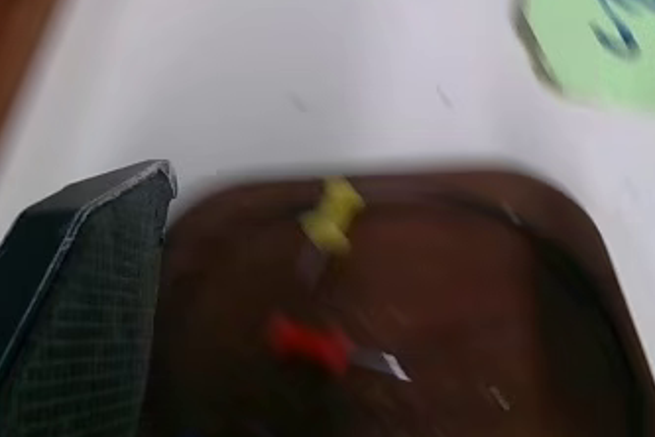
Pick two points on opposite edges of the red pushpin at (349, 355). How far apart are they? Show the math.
Actual size ≈ 2.7 cm
Edge pixels: (269, 331), (404, 373)
Apparent size = √((404 - 269)² + (373 - 331)²) = 141 px
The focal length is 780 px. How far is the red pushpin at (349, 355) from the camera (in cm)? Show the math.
Depth = focal length × actual size / apparent size = 780 × 2.7 / 141 = 14.9 cm
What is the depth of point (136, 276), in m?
0.087
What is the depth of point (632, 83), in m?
0.214
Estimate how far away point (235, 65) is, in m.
0.210
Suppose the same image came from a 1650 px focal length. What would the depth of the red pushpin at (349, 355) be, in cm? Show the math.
Depth = focal length × actual size / apparent size = 1650 × 2.7 / 141 = 31.6 cm
